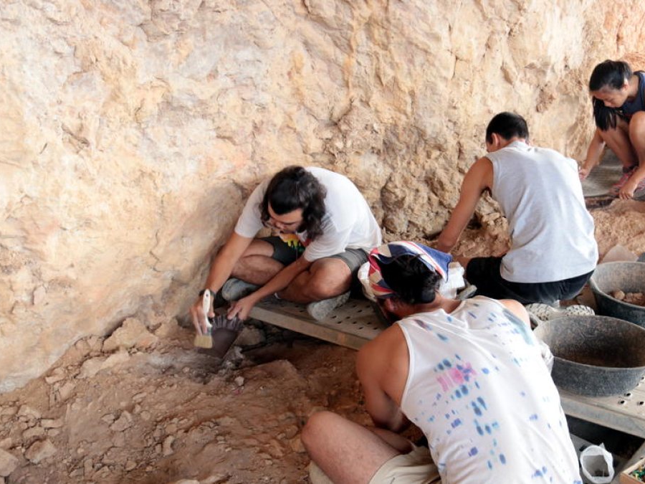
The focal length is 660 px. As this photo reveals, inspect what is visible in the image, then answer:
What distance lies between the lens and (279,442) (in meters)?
2.53

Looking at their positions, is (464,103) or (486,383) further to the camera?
(464,103)

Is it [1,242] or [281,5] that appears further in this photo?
[281,5]

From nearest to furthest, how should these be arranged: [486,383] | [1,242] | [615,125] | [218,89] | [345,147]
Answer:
[486,383] < [1,242] < [218,89] < [345,147] < [615,125]

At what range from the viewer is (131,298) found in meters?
2.97

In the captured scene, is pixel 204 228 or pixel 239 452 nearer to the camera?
pixel 239 452

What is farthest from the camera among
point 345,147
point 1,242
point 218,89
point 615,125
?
point 615,125

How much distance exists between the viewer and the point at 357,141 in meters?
3.40

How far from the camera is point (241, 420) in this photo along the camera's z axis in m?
2.65

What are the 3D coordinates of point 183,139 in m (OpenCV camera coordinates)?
(-0.59, -0.43, 2.80)

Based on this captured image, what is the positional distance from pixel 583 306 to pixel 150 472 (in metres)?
2.00

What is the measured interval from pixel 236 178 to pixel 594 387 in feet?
5.70

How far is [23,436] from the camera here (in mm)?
2528

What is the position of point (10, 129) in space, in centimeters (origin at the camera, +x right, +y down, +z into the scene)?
(-106, -38, 223)

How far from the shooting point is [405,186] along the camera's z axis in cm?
372

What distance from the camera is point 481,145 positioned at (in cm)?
382

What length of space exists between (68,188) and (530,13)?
8.83ft

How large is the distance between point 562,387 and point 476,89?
1820 millimetres

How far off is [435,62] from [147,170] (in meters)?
1.58

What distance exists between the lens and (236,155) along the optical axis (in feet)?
9.94

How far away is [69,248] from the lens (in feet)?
8.38

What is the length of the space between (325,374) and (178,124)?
127 centimetres

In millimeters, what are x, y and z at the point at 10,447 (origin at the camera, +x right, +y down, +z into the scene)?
(-1175, 774, 2479)
